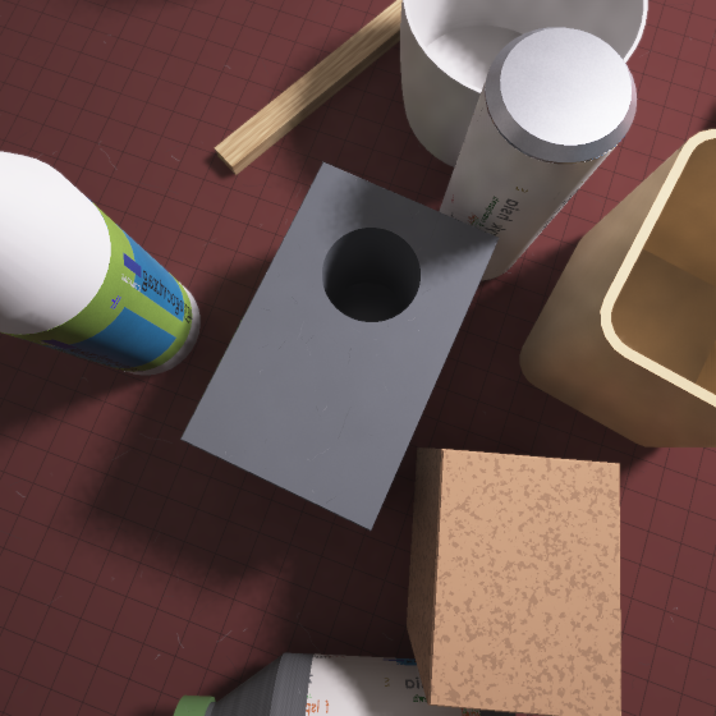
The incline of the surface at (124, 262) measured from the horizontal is 90 degrees.
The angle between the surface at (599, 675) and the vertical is 90 degrees.
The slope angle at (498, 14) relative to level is 80 degrees.
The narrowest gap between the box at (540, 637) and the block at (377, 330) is 0.5 inches.
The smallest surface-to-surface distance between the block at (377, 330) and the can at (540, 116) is 0.2 inches.
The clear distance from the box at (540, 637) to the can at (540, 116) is 3.9 inches.
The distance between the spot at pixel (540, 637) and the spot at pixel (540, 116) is 7.4 inches.
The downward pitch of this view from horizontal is 80 degrees.
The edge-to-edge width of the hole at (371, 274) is 1.7 inches.
